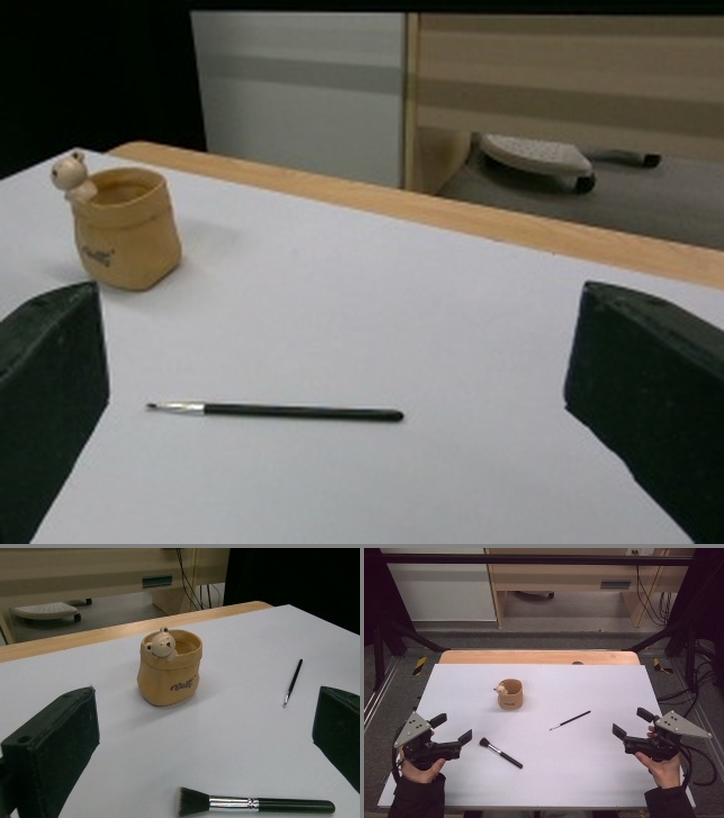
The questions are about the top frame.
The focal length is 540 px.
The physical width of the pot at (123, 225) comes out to 8 cm.
